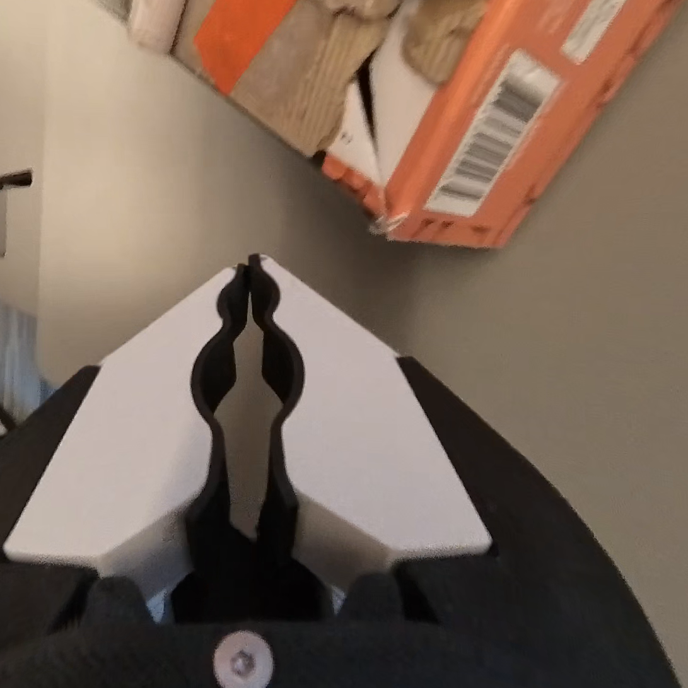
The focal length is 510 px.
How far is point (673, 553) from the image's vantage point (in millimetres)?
141

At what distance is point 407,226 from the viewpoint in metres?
0.12

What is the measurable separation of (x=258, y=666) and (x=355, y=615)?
0.040ft

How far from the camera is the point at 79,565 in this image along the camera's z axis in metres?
0.06

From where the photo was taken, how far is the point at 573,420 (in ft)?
0.50

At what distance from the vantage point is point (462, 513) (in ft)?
0.24

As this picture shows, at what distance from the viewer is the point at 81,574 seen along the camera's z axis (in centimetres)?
5.9

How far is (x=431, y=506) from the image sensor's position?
75mm

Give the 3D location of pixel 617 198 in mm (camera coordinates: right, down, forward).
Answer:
(66, -37, 141)

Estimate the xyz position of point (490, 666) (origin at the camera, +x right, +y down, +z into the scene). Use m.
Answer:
(0.013, 0.031, 0.056)

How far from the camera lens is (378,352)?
0.10m

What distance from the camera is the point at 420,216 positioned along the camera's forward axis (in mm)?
121

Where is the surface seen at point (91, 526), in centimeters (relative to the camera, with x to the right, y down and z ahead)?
(-3.4, 2.4, 6.4)
